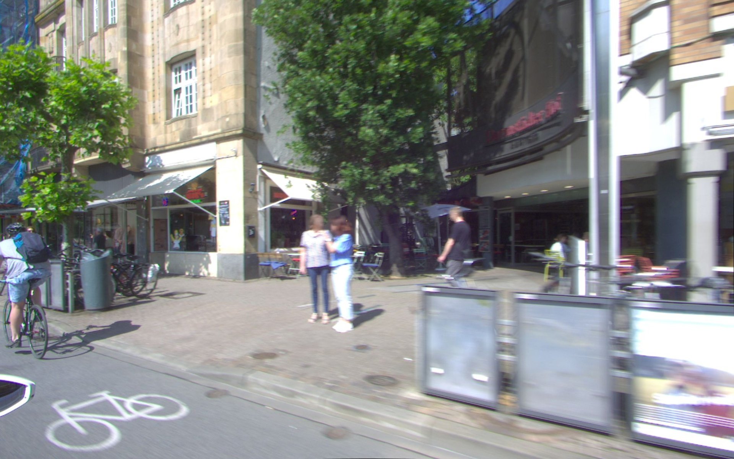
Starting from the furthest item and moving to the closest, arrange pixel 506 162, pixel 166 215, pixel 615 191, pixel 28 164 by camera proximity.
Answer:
1. pixel 28 164
2. pixel 166 215
3. pixel 506 162
4. pixel 615 191

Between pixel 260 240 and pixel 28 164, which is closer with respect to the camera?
pixel 260 240

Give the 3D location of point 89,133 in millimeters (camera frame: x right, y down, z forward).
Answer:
(-6702, -2394, 9048)

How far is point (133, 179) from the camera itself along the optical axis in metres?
14.2

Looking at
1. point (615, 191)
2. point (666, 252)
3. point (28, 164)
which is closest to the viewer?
point (615, 191)

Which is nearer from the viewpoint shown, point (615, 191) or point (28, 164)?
point (615, 191)

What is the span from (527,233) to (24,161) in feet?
74.4

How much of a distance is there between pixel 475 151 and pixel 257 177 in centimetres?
689

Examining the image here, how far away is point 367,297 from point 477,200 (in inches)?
402

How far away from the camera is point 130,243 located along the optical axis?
15.1m

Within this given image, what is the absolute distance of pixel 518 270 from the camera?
1299 cm

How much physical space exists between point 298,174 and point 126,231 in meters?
8.62

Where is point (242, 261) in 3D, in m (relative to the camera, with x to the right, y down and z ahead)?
(-3.73, 0.71, 11.19)

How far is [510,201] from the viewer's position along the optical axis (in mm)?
14797

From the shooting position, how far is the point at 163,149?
520 inches

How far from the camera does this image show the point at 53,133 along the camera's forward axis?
10.6 metres

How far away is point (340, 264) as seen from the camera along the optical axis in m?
5.45

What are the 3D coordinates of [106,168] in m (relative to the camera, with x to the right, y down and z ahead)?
(-10.62, -2.67, 15.28)

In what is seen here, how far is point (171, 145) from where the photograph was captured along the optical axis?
42.1 ft

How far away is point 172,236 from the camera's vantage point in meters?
13.4

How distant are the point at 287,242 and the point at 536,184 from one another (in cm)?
842

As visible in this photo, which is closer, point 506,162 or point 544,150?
point 544,150

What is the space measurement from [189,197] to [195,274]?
2.63 m
